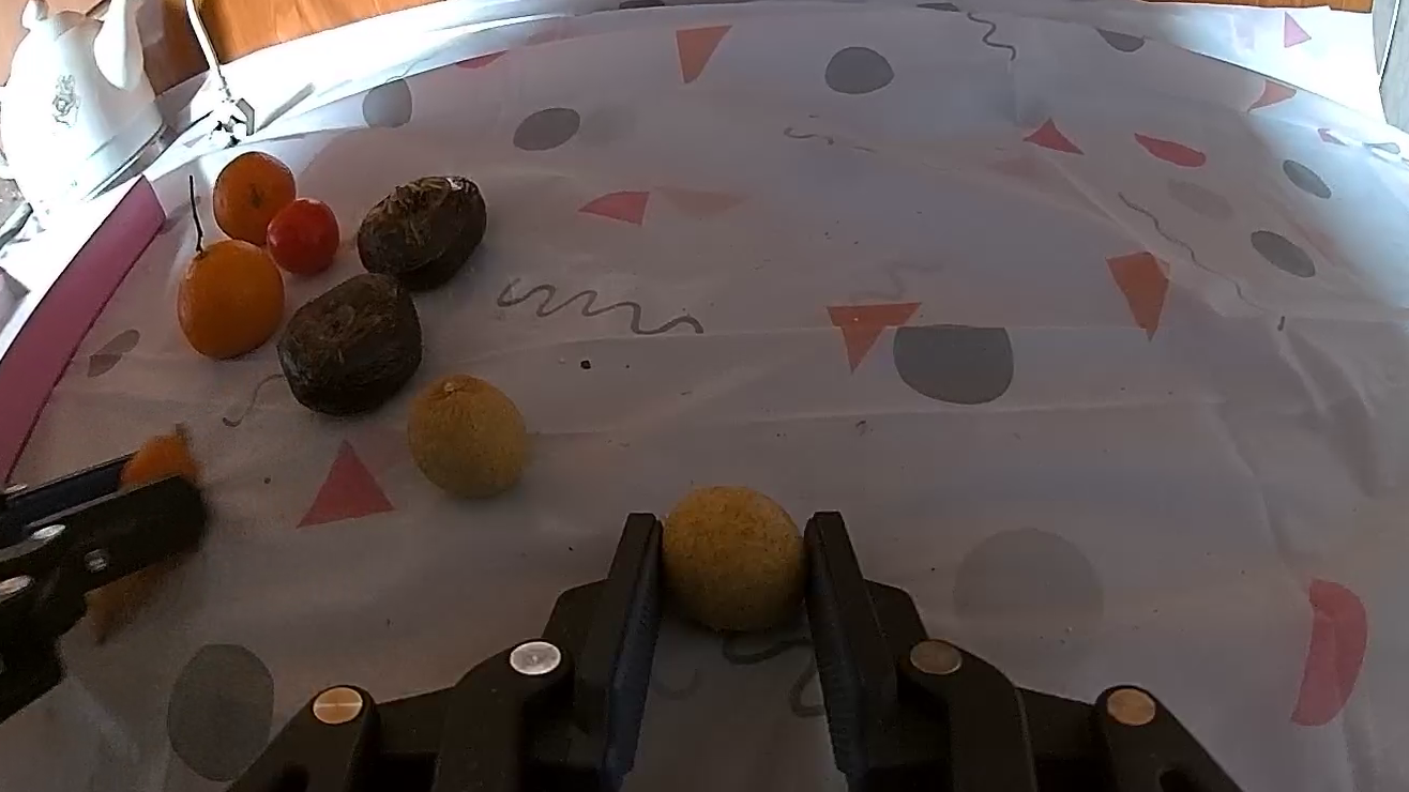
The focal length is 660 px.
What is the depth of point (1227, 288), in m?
0.169
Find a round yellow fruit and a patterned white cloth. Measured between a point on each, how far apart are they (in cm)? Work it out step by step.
Round yellow fruit: at (733, 556), depth ≈ 10.6 cm
Patterned white cloth: at (961, 211), depth ≈ 20.6 cm
Offset across the image ≈ 11.1 cm
Depth offset = 20.6 - 10.6 = 10.0 cm
Total distance = √(offset across the image² + depth offset²) = √(11.1² + 10.0²) = 14.9 cm
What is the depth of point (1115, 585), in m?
0.109
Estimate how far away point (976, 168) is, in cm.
22.6
